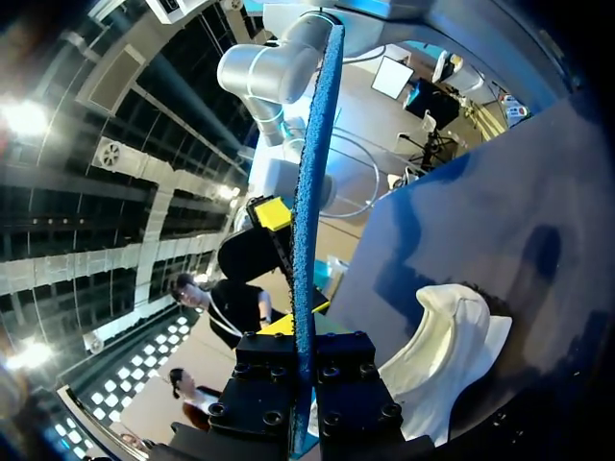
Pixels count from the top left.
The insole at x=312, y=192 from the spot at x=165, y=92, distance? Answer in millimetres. 4669mm
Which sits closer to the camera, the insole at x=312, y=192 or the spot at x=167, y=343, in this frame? the insole at x=312, y=192
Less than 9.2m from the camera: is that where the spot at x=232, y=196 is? yes
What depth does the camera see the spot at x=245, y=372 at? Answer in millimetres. 63mm
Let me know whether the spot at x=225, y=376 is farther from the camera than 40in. yes
